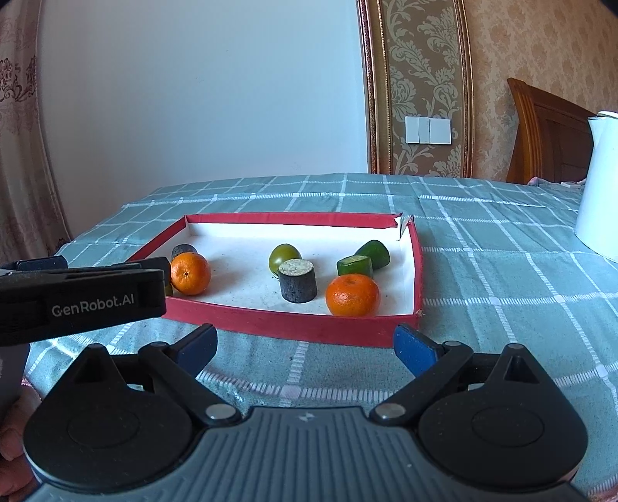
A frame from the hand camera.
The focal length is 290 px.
**I want to know how far the upright dark cylinder near (298, 280) is from the camera. Use inches.**
10.0 inches

**Checking: how far is the upright dark cylinder near (298, 280) from point (139, 463), in inches?**
8.6 inches

**If I'm looking through this camera, how far away is the bench near (502, 278), in inches?**
10.5 inches

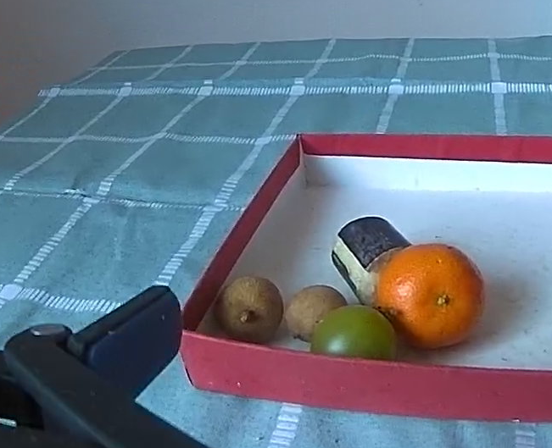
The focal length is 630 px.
**I want to know how far the green fruit near (354, 333) is from the camera. Use inches.**
9.1 inches

**Checking: how far is point (533, 338) from the green fruit near (354, 333), in inches?**
3.3 inches

**If I'm looking through this camera, how far away is the shallow tray near (393, 386), in inches?**
8.6 inches

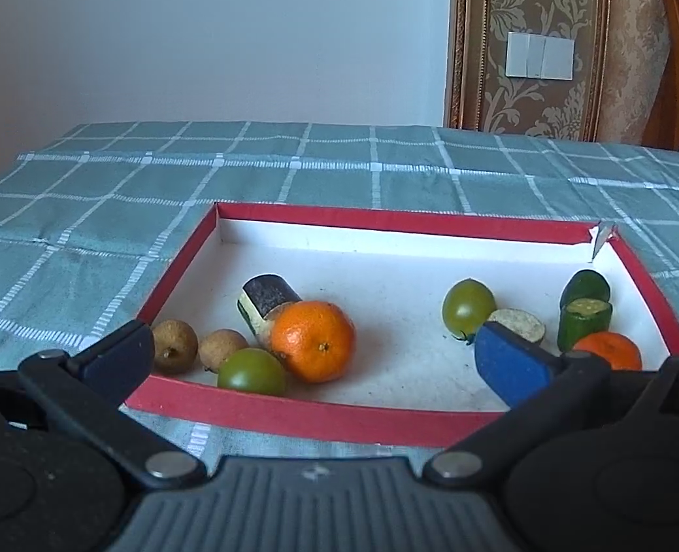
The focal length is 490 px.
**I want to know how far the red-rimmed tray near (395, 221) is from the camera. Use inches.**
14.4 inches

**Checking: how far is point (583, 289) from the green tomato near (253, 371), in inches?**
8.6 inches

**If I'm looking through this camera, how far away is the green tomato near (253, 371), in inches?**
8.8 inches

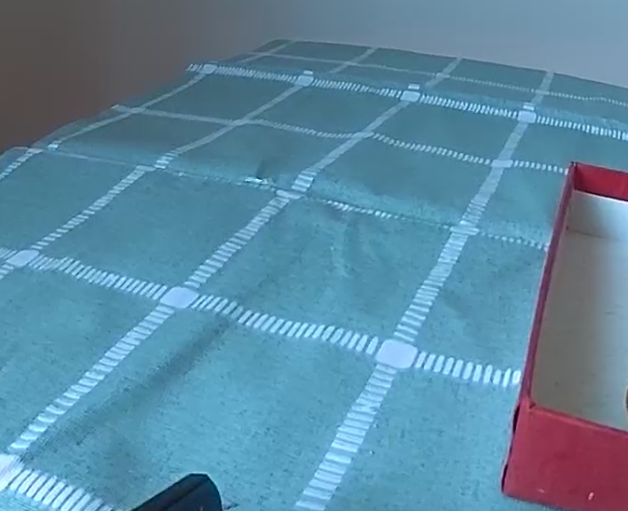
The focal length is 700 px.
**I want to know how far the teal checked cloth near (144, 317) is from the camera. Use inches.**
10.3 inches

**Checking: how far is point (390, 276) from the teal checked cloth near (144, 317), in inches?**
4.0 inches

**If I'm looking through this camera, how far away is point (106, 34), in inches?**
34.5 inches

